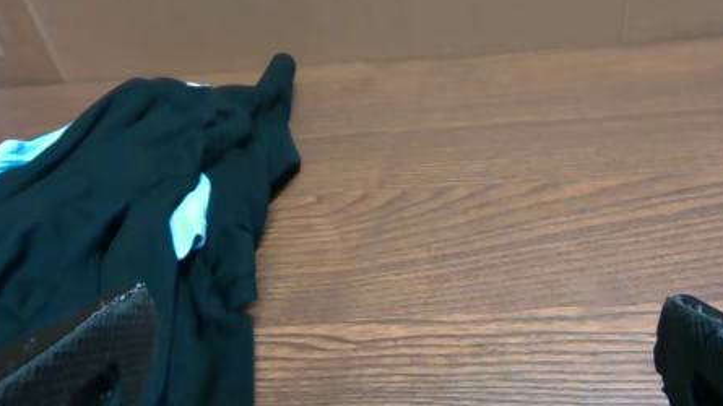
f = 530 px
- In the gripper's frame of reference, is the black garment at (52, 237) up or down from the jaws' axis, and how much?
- 12.6 centimetres down.
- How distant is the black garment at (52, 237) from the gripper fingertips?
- About 31.0 centimetres.
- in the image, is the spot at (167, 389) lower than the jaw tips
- Yes.
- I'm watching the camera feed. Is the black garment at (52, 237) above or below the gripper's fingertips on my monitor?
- Above.
